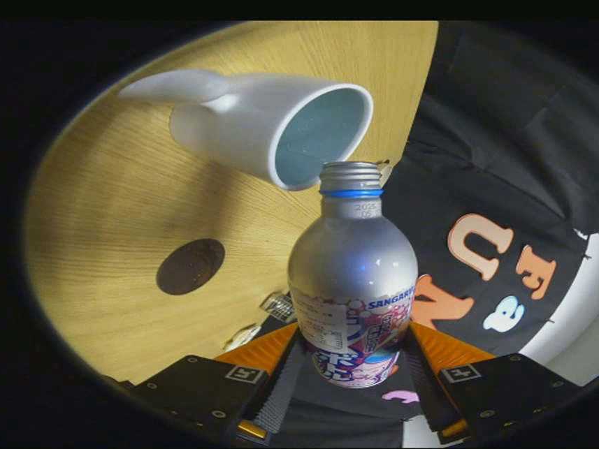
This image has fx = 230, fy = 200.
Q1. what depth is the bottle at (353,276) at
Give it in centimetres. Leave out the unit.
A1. 8.8

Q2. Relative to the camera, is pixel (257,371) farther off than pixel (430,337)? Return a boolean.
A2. False

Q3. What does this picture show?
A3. A gripper holds a silver metal bottle near a white cup on a wooden surface, with colorful letters on black fabric to the right.

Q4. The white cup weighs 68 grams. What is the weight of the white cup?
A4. 68 grams

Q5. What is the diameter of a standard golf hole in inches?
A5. 4.25 inches

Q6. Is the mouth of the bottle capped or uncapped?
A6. Uncapped

